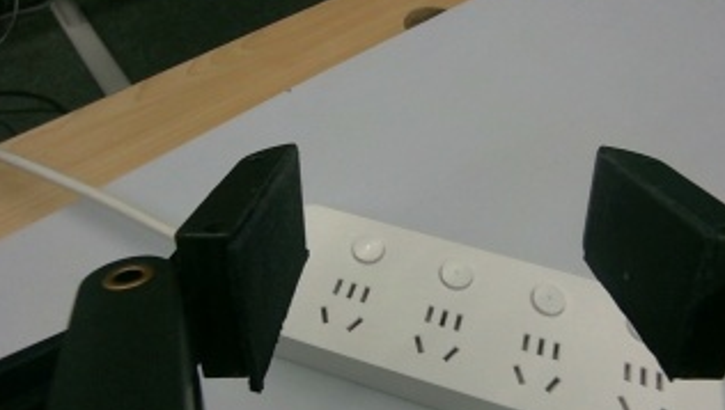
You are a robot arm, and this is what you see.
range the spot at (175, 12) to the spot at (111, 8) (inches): 8
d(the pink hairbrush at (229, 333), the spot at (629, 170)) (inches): not in the image
